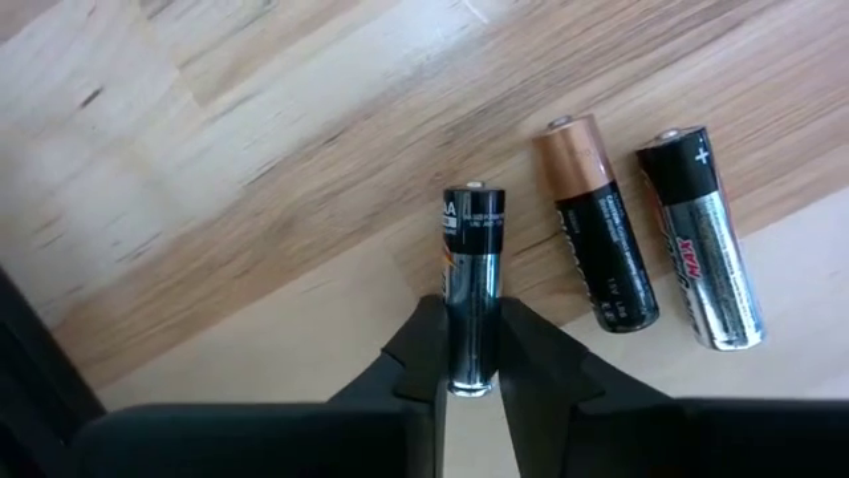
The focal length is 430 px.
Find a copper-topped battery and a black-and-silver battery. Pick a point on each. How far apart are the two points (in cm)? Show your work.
Copper-topped battery: at (576, 171), depth ≈ 9.1 cm
Black-and-silver battery: at (677, 158), depth ≈ 8.6 cm
Offset in the image plane ≈ 1.9 cm
Depth offset = 9.1 - 8.6 = 0.5 cm
Straight-line distance = √(offset in the image plane² + depth offset²) = √(1.9² + 0.5²) = 2.0 cm
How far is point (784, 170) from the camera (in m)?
0.088
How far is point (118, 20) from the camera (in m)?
0.103
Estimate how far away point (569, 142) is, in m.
0.090
